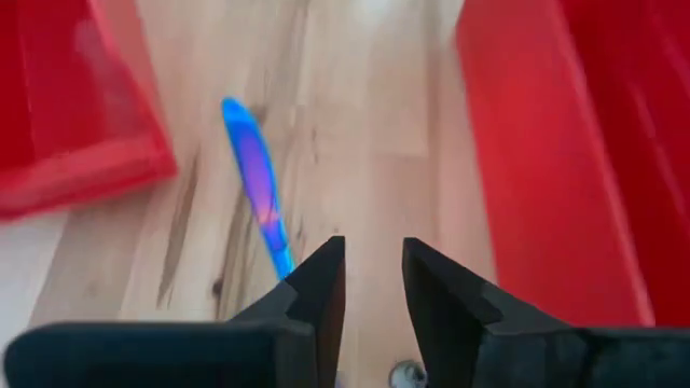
is the gripper right of the iridescent knife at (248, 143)
(yes/no) -> yes
Is the iridescent knife beyond where the jaws end up after a 30 cm advance along their pointing direction? (yes/no) -> no
